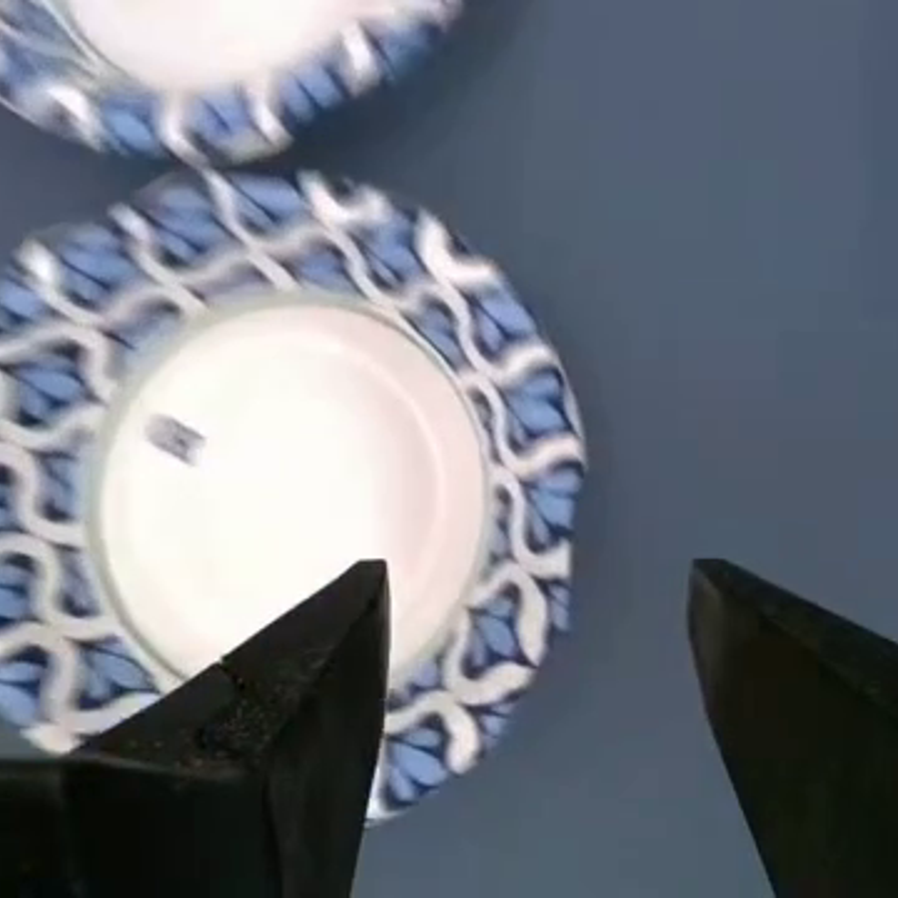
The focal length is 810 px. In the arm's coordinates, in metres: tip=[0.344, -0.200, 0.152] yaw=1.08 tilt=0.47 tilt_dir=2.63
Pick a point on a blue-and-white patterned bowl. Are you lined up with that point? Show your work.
Blue-and-white patterned bowl: pixel (218, 240)
Where the gripper would land: (499, 574)
Error right in the image ≈ -0.082 m
Error up in the image ≈ 0.099 m
Image right, in the arm's axes = (cos(yaw), sin(yaw)) = (cos(1.08), sin(1.08)) = (0.471, 0.882)
Image up, in the arm's axes = (-sin(yaw), cos(yaw)) = (-0.882, 0.471)
Move = error right × image right + error up × image up = -0.082 × (0.471, 0.882) + 0.099 × (-0.882, 0.471) = (-0.126, -0.026) m
New position = tip + move = (0.344, -0.200) + (-0.126, -0.026) = (0.218, -0.226) m
Length of the move = √((-0.126)² + (-0.026)²) = 0.129 m
Lined up (within 0.02 m)? 0.129 ≥ 0.02, so no
